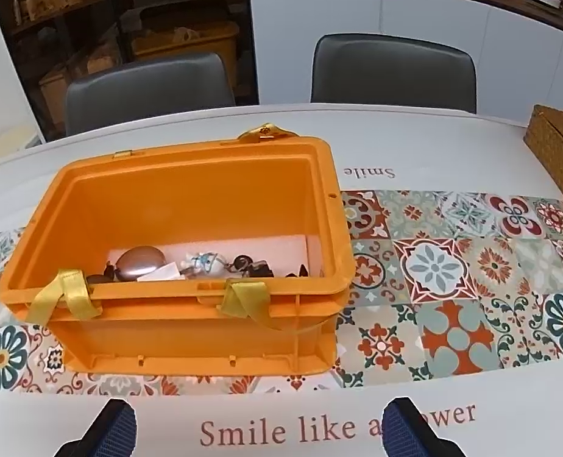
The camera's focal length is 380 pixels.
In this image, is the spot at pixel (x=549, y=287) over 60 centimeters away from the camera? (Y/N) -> N
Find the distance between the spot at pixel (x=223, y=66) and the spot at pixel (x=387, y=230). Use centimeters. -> They're about 49.0 centimeters apart.
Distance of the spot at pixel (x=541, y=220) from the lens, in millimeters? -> It's roughly 514 millimeters from the lens.
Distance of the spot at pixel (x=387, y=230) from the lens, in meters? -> Approximately 0.488 meters.
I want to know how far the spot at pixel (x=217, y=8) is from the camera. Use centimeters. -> It's roughly 139.6 centimeters from the lens.
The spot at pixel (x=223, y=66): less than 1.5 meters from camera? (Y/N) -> Y
